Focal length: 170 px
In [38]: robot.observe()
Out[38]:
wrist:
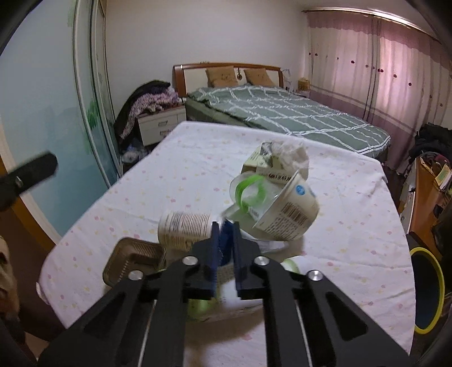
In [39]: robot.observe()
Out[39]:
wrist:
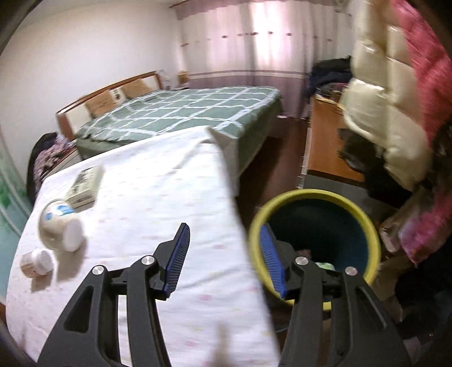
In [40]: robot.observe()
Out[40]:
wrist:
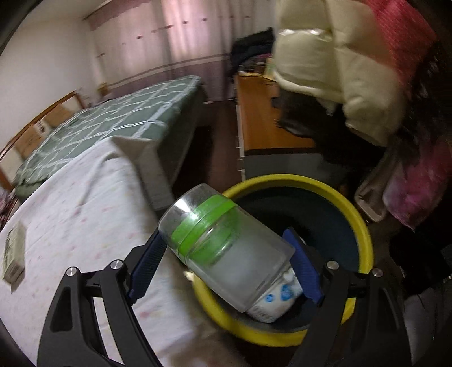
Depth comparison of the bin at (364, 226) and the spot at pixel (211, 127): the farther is the spot at pixel (211, 127).
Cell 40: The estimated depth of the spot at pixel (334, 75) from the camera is 18.1 cm.
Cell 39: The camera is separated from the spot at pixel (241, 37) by 210.8 cm.
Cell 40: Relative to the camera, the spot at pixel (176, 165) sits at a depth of 109.1 cm.
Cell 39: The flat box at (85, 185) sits 29.5 cm from the camera.
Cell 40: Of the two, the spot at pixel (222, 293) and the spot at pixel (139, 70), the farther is the spot at pixel (139, 70).
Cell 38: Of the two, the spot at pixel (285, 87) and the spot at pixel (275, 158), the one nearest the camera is the spot at pixel (275, 158).
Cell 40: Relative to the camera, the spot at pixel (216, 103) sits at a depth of 262.3 cm.
